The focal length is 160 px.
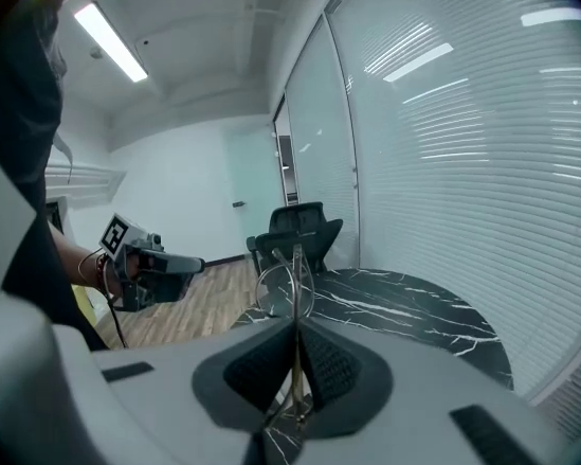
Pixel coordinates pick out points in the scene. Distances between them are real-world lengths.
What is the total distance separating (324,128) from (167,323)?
232.9 cm

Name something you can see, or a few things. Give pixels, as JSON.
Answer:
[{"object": "glasses", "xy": [288, 278]}]

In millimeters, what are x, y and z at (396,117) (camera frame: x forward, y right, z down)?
(506, 434, -483)

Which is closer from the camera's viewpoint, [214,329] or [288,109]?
[214,329]

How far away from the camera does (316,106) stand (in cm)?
107.2

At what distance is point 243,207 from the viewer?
8.678 ft

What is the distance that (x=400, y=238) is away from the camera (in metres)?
0.638

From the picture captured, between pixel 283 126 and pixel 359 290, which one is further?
pixel 283 126

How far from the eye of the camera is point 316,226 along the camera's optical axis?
32.86 inches

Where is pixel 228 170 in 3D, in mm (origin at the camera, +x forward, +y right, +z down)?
(2472, -1036, -1041)

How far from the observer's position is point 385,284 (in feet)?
1.801

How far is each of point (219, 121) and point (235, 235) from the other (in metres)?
2.002

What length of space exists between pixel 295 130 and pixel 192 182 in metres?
1.854

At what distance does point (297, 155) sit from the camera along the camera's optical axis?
1.678 metres

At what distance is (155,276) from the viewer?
0.216m

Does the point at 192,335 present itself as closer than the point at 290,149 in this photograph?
Yes

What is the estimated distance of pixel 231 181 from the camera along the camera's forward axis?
251.7 cm

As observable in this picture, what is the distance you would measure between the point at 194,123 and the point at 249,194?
5.199ft
